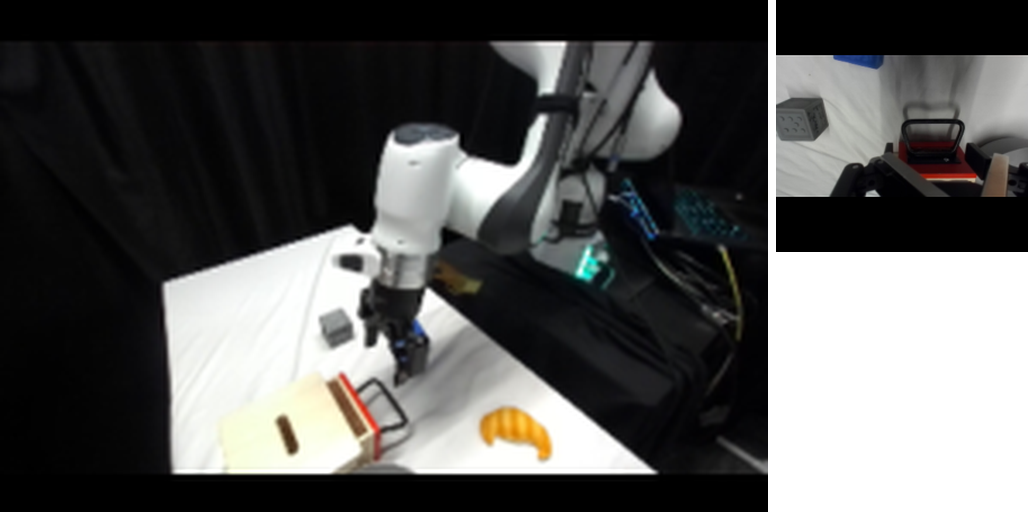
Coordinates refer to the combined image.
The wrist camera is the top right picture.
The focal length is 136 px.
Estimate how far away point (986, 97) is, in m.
0.23
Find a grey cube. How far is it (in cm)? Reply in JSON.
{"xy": [801, 118], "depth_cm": 20.5}
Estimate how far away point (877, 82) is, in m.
0.23
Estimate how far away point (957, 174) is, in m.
0.20
